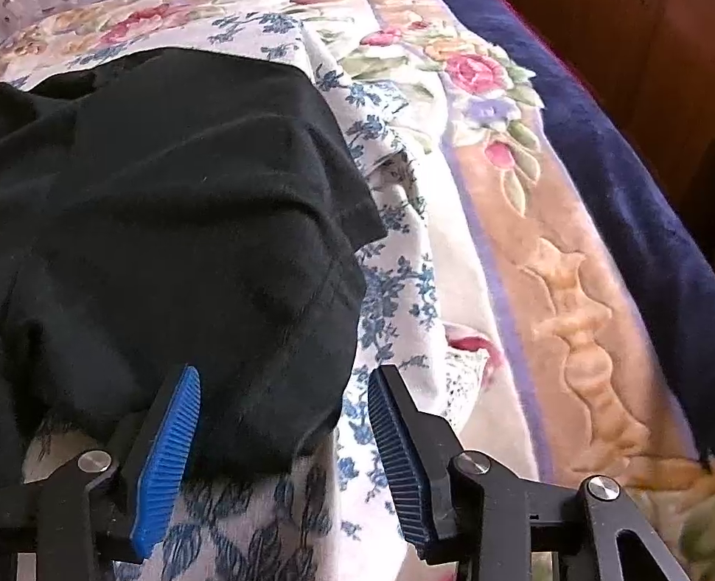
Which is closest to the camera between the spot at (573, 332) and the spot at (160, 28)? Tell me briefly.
The spot at (573, 332) is in front.
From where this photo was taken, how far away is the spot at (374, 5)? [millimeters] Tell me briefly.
Close to 866 millimetres.
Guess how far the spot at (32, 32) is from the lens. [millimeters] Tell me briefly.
The camera is 1016 millimetres from the spot at (32, 32).
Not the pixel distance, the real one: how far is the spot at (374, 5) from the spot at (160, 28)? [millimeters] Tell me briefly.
They're about 521 millimetres apart.
